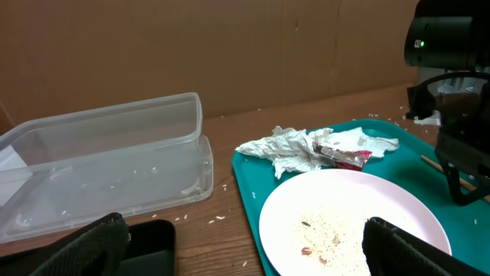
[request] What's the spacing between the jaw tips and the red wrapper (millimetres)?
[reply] The Euclidean distance from the gripper fingertips to the red wrapper is 289 mm.
